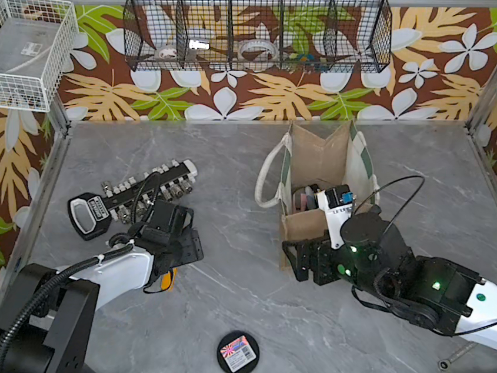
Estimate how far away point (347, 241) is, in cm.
54.9
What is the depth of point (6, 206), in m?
0.99
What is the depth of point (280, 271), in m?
0.95
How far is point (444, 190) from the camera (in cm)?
108.8
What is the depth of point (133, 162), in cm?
113.8
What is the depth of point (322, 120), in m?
1.26
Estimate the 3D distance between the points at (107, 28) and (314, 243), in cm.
72.5
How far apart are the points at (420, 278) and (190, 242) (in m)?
0.46
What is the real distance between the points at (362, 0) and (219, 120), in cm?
51.7
